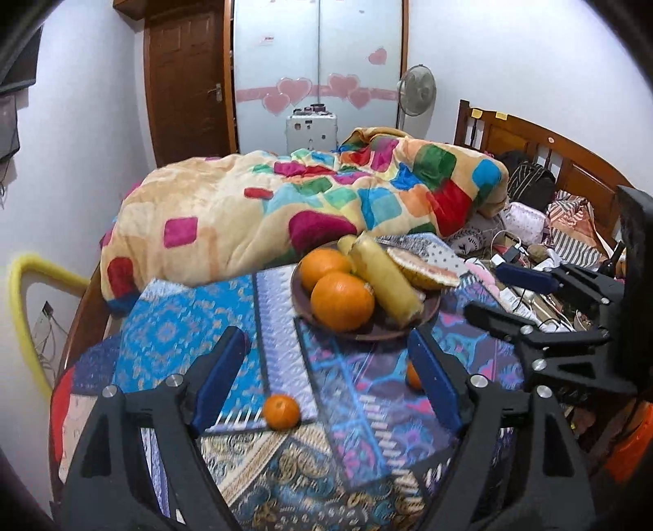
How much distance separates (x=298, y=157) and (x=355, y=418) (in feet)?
3.476

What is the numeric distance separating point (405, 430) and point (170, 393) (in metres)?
0.202

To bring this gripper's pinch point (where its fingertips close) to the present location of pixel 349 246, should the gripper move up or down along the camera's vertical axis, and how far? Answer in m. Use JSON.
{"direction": "up", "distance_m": 0.060}

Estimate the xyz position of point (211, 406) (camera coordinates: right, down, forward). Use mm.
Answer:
(-40, 49, 70)

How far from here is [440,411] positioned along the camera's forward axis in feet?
0.233

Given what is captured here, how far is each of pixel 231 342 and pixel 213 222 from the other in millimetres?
506

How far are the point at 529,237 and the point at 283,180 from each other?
3.146 feet

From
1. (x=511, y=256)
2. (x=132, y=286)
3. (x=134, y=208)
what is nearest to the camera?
(x=132, y=286)

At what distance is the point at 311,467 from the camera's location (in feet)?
0.519

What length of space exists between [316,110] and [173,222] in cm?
151.8

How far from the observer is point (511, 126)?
0.989m

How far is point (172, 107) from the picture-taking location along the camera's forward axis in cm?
179.4

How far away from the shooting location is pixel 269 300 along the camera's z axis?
0.324 metres

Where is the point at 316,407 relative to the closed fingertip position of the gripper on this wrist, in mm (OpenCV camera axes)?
(-10, 100, 78)

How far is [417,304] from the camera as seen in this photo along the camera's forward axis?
0.246 metres

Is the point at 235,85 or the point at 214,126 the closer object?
the point at 235,85

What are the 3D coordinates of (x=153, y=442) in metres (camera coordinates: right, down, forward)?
(-0.171, 0.176, 0.152)

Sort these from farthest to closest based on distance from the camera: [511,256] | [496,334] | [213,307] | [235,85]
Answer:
[235,85]
[511,256]
[213,307]
[496,334]

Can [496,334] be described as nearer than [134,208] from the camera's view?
Yes

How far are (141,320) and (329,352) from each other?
0.275 metres

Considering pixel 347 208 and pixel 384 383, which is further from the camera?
pixel 347 208

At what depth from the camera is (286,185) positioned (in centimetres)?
65.0

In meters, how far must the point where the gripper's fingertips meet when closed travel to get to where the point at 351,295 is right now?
0.114

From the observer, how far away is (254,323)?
293mm

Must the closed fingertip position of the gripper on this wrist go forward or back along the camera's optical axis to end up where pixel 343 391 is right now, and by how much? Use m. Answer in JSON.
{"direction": "forward", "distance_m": 0.089}

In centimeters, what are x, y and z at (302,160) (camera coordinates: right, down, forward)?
(-10.7, -44.5, 102.3)

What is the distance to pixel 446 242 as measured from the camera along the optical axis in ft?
2.272
